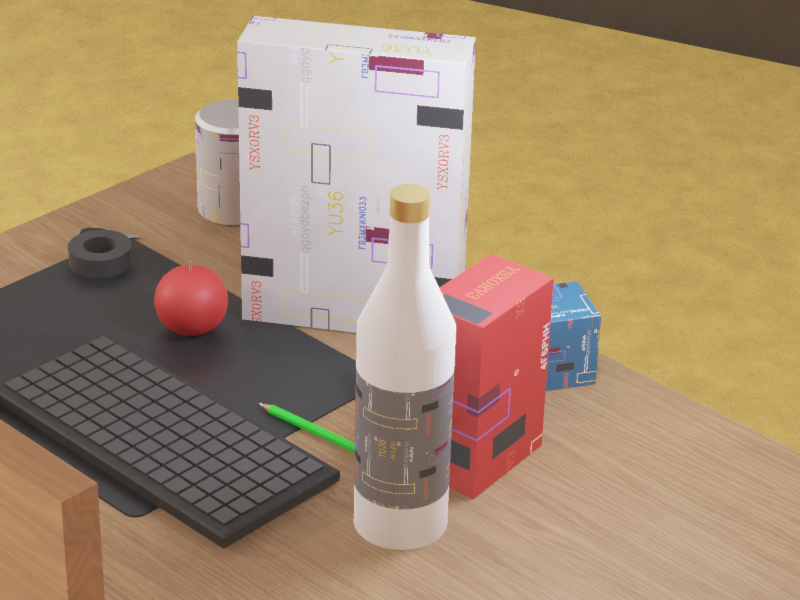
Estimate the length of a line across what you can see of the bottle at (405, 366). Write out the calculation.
Actual size ~ 7.4 cm
Edge pixels: (356, 364), (453, 368)
Apparent size = sqrt((453 - 356)**2 + (368 - 364)**2) = 97 px
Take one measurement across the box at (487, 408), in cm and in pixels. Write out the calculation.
Actual size ~ 19.4 cm
Edge pixels: (481, 492), (498, 257)
Apparent size = sqrt((498 - 481)**2 + (492 - 257)**2) = 236 px
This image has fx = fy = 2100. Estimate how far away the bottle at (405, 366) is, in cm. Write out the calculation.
Depth = focal length * actual size / apparent size = 2100 * 7.4 / 97 = 160.2 cm
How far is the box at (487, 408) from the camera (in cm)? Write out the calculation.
Depth = focal length * actual size / apparent size = 2100 * 19.4 / 236 = 172.6 cm
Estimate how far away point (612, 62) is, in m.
4.595
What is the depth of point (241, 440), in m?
1.768
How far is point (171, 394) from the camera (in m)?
1.821
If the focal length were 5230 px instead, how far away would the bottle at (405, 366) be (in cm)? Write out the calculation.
Depth = focal length * actual size / apparent size = 5230 * 7.4 / 97 = 399.0 cm
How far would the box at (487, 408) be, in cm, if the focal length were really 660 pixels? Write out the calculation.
Depth = focal length * actual size / apparent size = 660 * 19.4 / 236 = 54.3 cm
